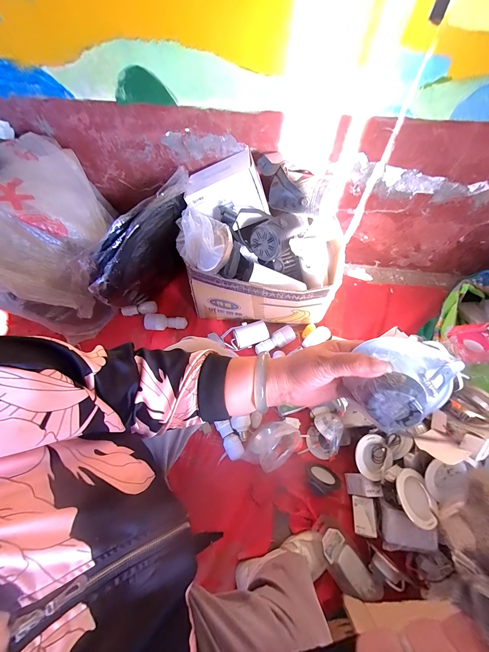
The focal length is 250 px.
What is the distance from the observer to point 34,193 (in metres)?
0.705

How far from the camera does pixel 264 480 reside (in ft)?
2.330

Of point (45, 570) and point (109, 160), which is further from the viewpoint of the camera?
point (109, 160)

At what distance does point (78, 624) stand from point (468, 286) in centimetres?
108.6

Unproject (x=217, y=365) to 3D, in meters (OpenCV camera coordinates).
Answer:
(-0.034, 0.049, 0.320)

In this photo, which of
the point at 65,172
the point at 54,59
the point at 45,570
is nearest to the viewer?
the point at 45,570

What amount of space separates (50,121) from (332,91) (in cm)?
81.3

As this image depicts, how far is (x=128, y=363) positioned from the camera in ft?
1.037

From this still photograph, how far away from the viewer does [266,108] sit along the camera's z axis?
0.608 m

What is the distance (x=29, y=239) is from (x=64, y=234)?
8.5 cm

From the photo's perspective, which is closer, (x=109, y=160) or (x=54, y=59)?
(x=54, y=59)

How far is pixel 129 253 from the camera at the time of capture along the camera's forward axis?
638mm

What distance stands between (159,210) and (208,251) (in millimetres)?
168

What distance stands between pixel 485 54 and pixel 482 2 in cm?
7.9

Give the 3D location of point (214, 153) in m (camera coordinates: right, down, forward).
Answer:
(-0.083, -0.483, 0.710)

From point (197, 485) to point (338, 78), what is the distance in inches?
41.79

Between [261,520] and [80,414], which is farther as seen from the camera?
[261,520]

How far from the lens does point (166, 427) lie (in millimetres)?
328

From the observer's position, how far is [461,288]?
2.656 ft

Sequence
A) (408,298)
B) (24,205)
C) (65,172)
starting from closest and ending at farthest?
(24,205), (65,172), (408,298)

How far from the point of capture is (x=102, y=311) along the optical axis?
37.39 inches

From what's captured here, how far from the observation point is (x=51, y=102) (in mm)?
720

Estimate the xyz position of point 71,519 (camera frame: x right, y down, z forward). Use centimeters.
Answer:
(-11.9, 13.4, 17.5)
